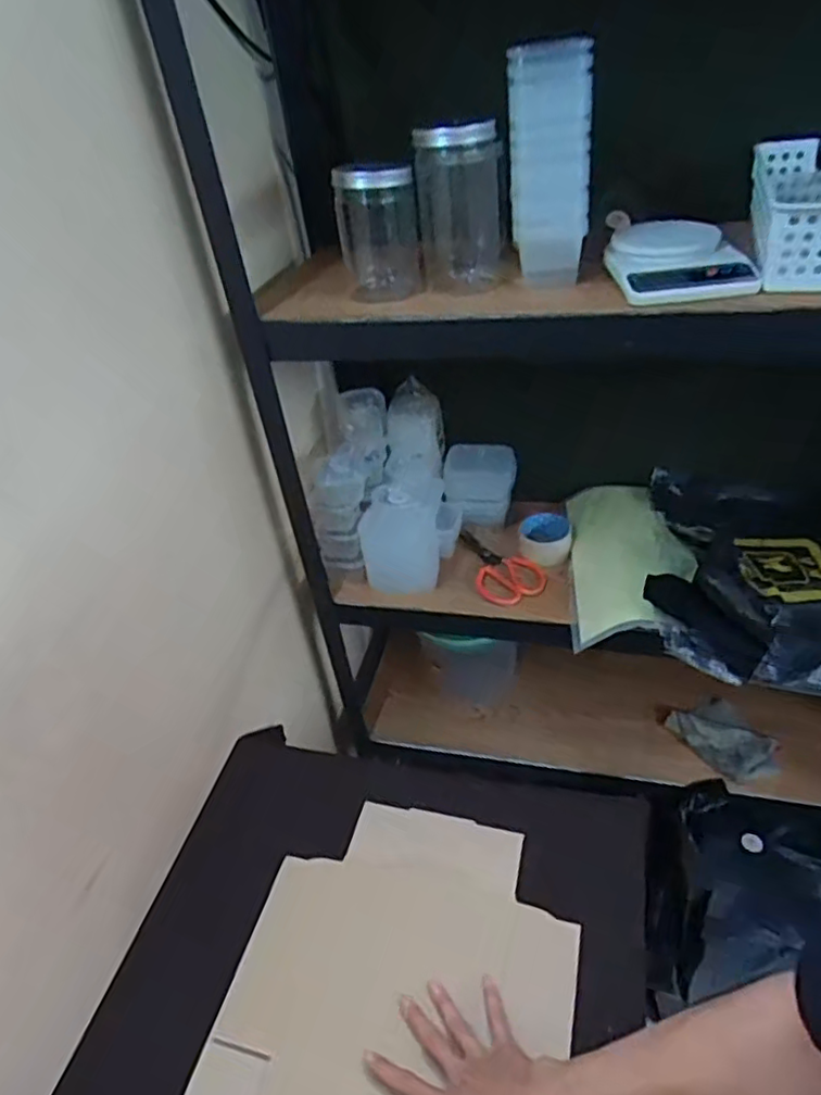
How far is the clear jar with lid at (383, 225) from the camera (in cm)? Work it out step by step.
Endpoints: (371, 164), (384, 301)
True size ~ 15.9 cm
Size in the image = sqrt((384 - 371)**2 + (301 - 164)**2) = 138 px
Focal length ~ 670 px
Depth = focal length * true size / size in the image = 670 * 15.9 / 138 = 77.2 cm
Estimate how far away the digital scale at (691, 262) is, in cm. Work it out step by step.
Endpoints: (607, 272), (750, 259)
True size ~ 15.1 cm
Size in the image = sqrt((750 - 607)**2 + (272 - 259)**2) = 144 px
Depth = focal length * true size / size in the image = 670 * 15.1 / 144 = 70.3 cm
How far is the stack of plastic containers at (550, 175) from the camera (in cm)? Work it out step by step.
Endpoints: (550, 41), (550, 285)
True size ~ 25.6 cm
Size in the image = 285 - 41 = 244 px
Depth = focal length * true size / size in the image = 670 * 25.6 / 244 = 70.3 cm
